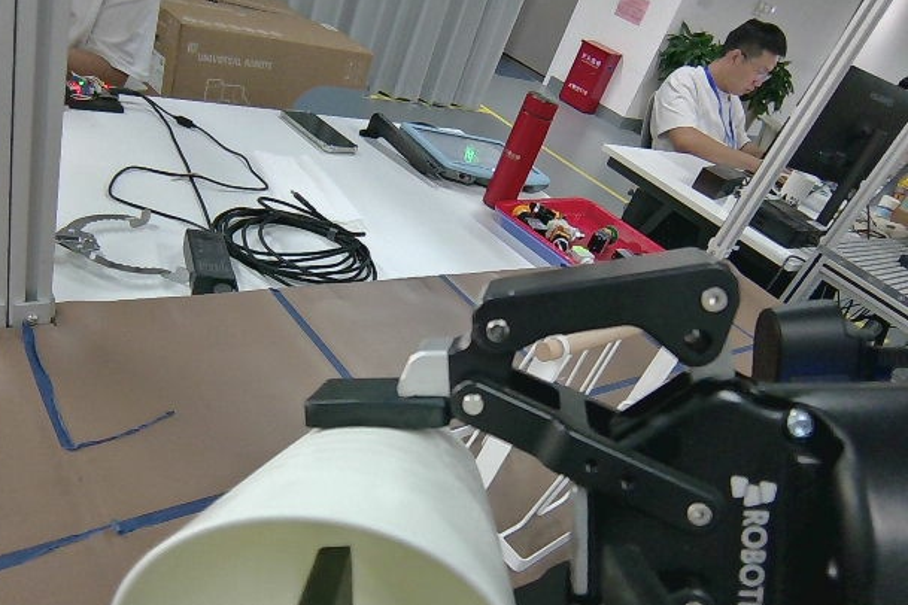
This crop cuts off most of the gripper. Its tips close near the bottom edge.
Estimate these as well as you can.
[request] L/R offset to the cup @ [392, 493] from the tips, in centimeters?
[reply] left 2
